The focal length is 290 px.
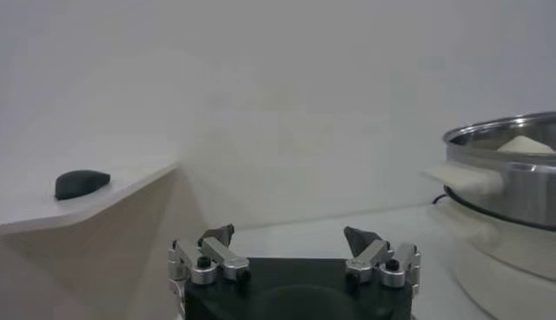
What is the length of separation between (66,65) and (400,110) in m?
0.795

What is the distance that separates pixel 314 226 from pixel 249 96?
346 mm

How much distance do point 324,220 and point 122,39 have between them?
642mm

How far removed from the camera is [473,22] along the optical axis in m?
0.606

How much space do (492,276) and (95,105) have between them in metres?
0.840

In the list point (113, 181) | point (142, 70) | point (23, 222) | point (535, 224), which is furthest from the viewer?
point (142, 70)

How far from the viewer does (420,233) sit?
0.579 m

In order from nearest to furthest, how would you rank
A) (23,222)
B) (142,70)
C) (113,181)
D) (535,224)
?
(535,224)
(23,222)
(113,181)
(142,70)

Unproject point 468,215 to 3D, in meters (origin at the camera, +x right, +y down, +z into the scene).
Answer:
(0.231, 0.066, 0.346)

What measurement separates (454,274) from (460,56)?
459mm

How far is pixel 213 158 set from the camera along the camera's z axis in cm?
71.3

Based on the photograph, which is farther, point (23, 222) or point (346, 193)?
point (346, 193)

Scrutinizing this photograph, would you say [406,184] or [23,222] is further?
[406,184]

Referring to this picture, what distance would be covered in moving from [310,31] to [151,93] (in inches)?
15.67

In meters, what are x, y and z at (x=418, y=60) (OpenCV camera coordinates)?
(0.307, -0.222, 0.628)

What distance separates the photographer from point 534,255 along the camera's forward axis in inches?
11.54

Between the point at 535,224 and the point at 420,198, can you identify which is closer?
the point at 535,224

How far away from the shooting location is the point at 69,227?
0.796 metres

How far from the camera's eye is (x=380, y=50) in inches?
24.66

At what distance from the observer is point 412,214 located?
665mm

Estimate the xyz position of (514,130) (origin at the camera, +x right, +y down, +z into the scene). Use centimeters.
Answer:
(37.1, -4.8, 44.6)

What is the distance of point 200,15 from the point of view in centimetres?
63.0

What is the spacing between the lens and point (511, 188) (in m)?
0.294
